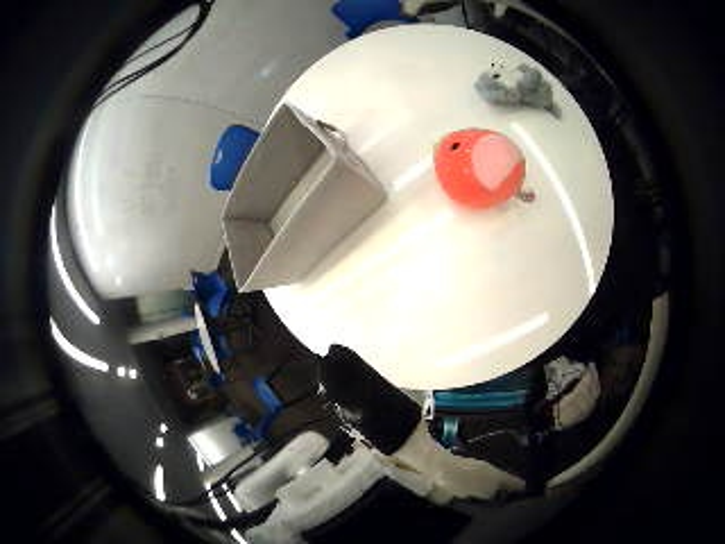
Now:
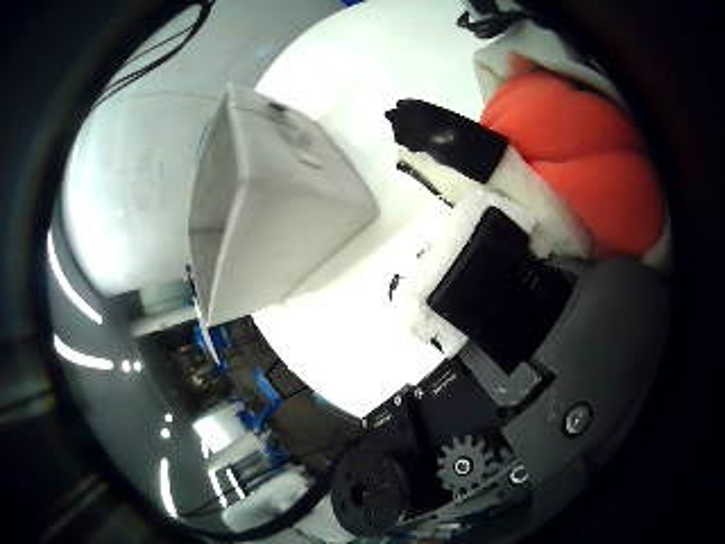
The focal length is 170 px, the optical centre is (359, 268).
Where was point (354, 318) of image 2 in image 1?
[370, 278]
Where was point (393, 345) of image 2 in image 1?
[401, 295]
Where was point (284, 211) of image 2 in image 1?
[342, 182]
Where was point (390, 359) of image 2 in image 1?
[400, 309]
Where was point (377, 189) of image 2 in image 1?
[386, 183]
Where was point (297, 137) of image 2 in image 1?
[340, 146]
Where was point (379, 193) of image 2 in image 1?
[387, 187]
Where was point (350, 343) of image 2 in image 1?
[365, 302]
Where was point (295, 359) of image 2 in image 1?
[312, 334]
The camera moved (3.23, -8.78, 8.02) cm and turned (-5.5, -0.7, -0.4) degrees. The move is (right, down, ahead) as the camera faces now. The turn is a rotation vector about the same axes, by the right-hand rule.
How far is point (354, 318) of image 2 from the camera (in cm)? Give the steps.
Same point in image 1: (370, 278)
Lens distortion: small
With the camera's turn undone = (370, 278) rotated by (5.5, 0.7, 0.4) degrees = (372, 262)
Shift in y = 262 - 318 = -56 px
Pixels from centre = 262 - 268 = -6 px
Depth = (focal length * move down - pixels from centre * move ahead) / shift = (170 * (-8.78) - (-6) * 8.02) / (-56) = (-1492.6 - (-48.12)) / (-56) = -1444.48 / (-56) = 25.8 cm
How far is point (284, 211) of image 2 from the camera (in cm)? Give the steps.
Same point in image 1: (342, 182)
Lens distortion: small
With the camera's turn undone = (342, 182) rotated by (5.5, 0.7, 0.4) degrees = (344, 160)
Shift in x = 344 - 284 = 60 px
Pixels from centre = 344 - 359 = -15 px
Depth = (focal length * move right - pixels from centre * move ahead) / shift = (170 * 3.23 - (-15) * 8.02) / 60 = (549.1 - (-120.3)) / 60 = 669.4 / 60 = 11.2 cm
